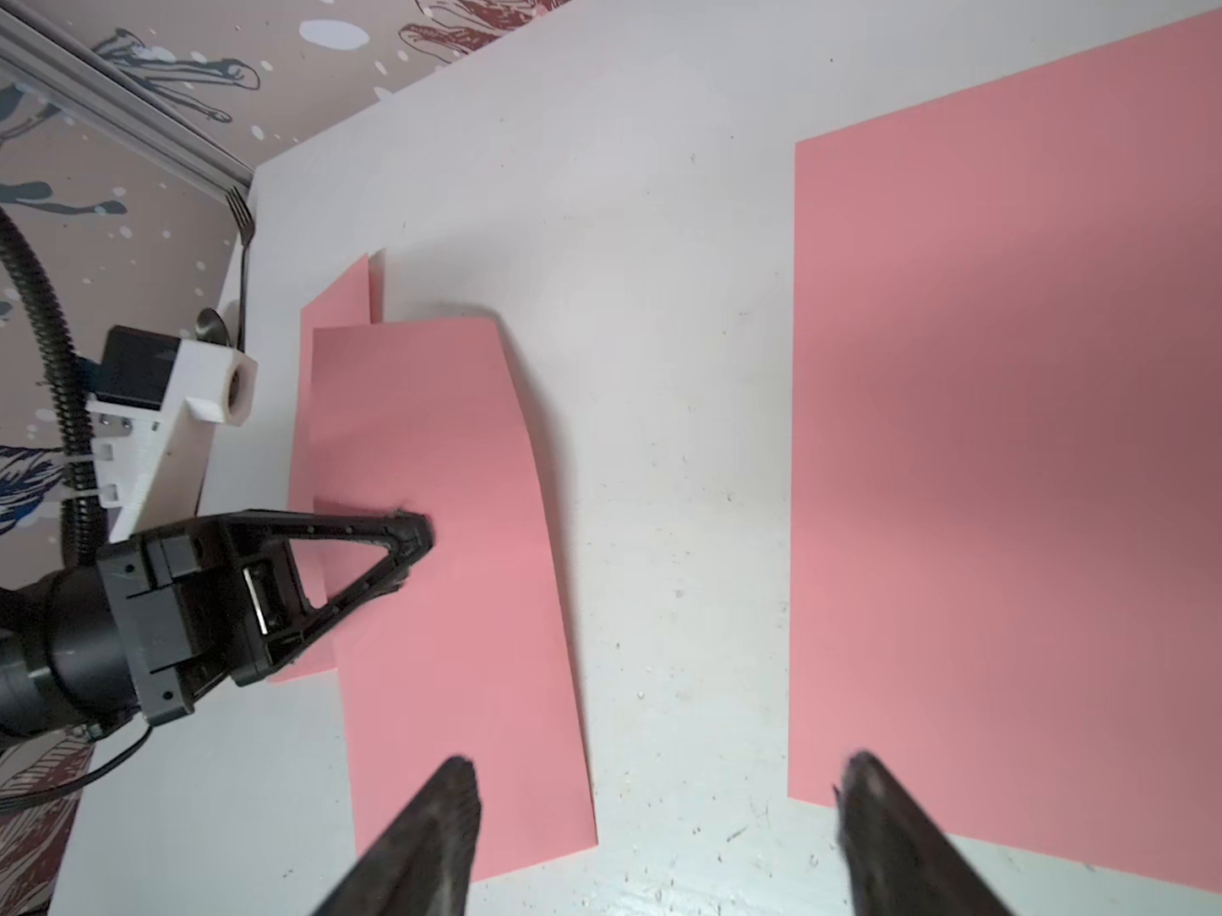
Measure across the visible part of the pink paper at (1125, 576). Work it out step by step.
Physical size ≈ 29.6 cm
Edge pixels: (1125, 40), (1125, 869)
Size in the image = 869 - 40 = 829 px
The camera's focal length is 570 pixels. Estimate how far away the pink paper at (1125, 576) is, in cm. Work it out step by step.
Distance from the camera = focal length * physical size / size in the image = 570 * 29.6 / 829 = 20.4 cm
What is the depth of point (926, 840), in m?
0.080
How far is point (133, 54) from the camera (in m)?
0.561
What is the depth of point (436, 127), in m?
0.484
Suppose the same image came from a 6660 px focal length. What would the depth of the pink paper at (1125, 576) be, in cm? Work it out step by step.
Distance from the camera = focal length * physical size / size in the image = 6660 * 29.6 / 829 = 237.8 cm
